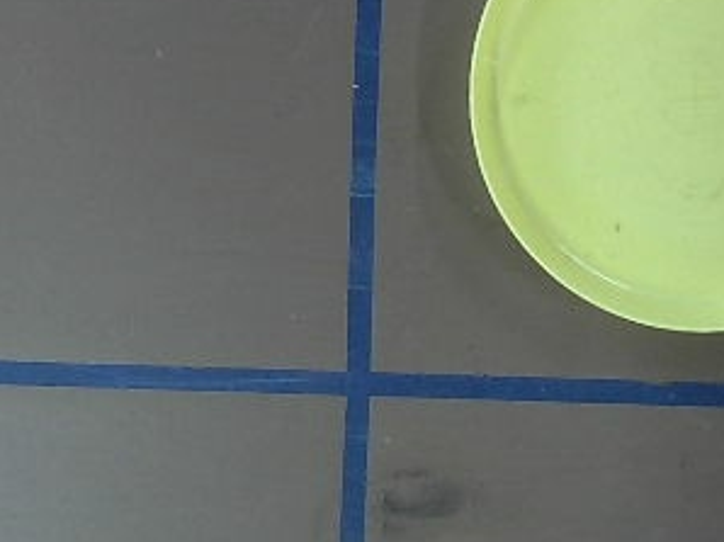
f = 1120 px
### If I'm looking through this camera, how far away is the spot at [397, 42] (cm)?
45.2 centimeters

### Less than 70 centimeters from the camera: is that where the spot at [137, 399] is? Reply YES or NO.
YES

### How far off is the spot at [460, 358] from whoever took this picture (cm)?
45.7 centimeters

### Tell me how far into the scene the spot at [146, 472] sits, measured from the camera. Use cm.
45.9 centimeters

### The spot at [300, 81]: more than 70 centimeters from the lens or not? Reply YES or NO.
NO

